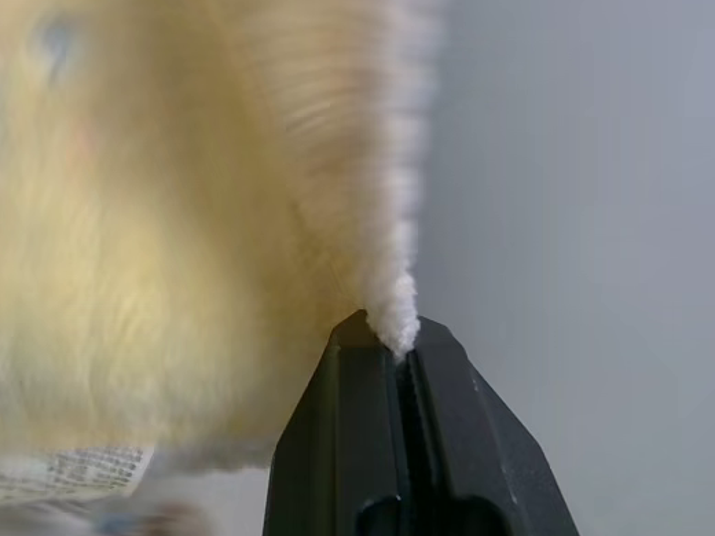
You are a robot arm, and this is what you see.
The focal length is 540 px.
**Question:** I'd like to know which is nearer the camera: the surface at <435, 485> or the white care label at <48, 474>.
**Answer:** I'd say the surface at <435, 485>.

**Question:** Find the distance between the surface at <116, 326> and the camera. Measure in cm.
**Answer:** Estimated at 9.8 cm.

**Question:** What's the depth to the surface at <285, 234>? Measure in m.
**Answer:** Roughly 0.097 m.

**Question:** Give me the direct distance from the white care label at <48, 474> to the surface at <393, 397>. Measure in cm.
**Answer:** I get 7.6 cm.

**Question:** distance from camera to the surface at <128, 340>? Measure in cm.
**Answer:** About 9.8 cm from the camera.

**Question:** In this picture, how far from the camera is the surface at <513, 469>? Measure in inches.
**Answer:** Maybe 2.6 in.

